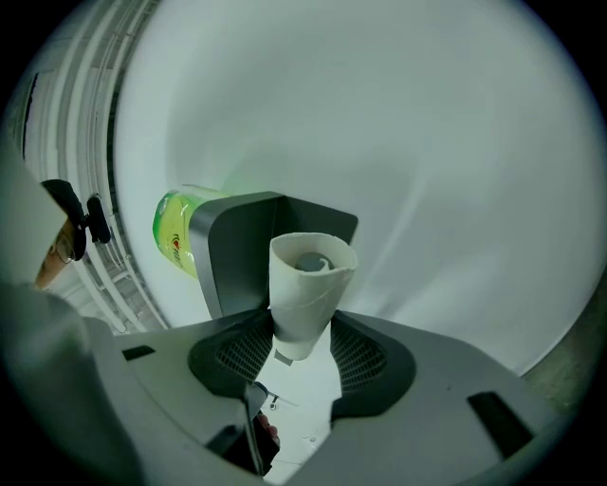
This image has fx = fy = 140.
Euclidean pixel (413, 240)–the pale cardboard tube @ (307, 280)	5 inches
pixel (367, 190) depth	5 inches
dist pixel (311, 361) to pixel (425, 212)	14 inches
pixel (311, 361) minus pixel (330, 150) depth	6 inches
closer to camera (pixel (425, 212) vs the pale cardboard tube @ (307, 280))	The pale cardboard tube @ (307, 280)
depth of pixel (413, 240)	5 inches
camera range gap pixel (306, 140) over pixel (247, 337)	2 inches
